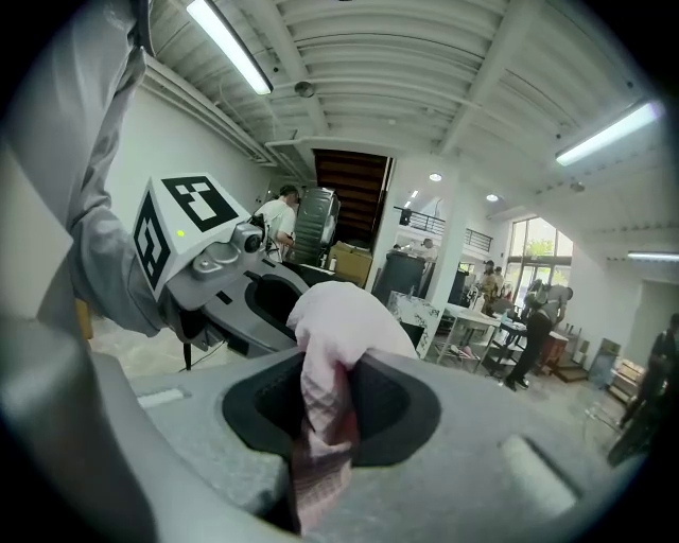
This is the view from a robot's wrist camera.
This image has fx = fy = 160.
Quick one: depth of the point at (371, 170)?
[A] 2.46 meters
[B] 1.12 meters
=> A
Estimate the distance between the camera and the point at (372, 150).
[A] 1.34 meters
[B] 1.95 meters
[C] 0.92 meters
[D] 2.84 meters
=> B
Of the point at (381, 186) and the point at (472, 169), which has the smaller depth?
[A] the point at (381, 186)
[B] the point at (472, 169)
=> B
